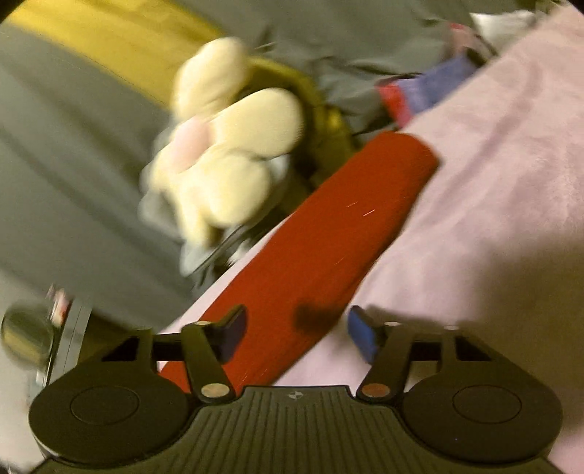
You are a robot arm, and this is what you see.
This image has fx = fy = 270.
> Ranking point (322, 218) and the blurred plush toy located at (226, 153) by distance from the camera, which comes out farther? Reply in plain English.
The more distant is the blurred plush toy located at (226, 153).
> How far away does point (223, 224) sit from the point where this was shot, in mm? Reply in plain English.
Roughly 531mm from the viewpoint.
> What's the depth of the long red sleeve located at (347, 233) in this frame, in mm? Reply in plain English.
203mm.
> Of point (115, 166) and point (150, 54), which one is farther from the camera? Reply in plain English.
Probably point (115, 166).
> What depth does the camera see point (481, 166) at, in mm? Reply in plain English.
The camera is 149mm from point (481, 166).
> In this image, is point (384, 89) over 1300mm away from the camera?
no
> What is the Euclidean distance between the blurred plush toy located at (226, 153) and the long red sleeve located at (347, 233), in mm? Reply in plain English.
Roughly 440mm in a straight line.
